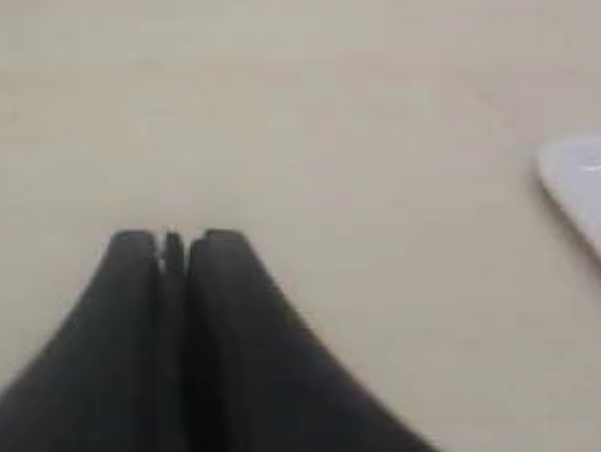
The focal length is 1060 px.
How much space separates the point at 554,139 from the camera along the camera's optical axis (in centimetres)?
52.9

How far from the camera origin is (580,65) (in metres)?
0.593

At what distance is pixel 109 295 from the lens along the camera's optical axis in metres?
0.100

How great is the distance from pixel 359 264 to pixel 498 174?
0.096 metres

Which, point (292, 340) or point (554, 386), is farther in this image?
point (554, 386)

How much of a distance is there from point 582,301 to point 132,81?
261 millimetres

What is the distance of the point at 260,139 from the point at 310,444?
0.448 meters

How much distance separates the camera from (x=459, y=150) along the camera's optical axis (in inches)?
20.40

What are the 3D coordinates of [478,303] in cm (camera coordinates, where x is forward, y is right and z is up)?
(42.8, 6.8, -2.9)

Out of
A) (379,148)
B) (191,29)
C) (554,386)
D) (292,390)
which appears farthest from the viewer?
(191,29)

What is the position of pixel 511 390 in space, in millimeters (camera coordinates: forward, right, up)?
(391, 72, -55)

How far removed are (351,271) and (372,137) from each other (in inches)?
4.14

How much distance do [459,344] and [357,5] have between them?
0.299 meters

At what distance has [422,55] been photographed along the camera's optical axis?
0.598 m

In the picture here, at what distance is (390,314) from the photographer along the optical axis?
0.420 m

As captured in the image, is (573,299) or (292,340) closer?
(292,340)

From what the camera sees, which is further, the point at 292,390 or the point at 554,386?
the point at 554,386

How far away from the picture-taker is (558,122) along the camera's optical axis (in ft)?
1.786

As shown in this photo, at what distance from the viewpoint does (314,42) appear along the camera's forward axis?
1.993 feet

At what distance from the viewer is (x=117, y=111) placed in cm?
54.2

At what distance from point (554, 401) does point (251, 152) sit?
19.0cm

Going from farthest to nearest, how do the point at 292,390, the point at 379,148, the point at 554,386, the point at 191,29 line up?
the point at 191,29
the point at 379,148
the point at 554,386
the point at 292,390

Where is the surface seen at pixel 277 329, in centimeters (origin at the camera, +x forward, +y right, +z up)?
(9.7, -0.2, -0.9)
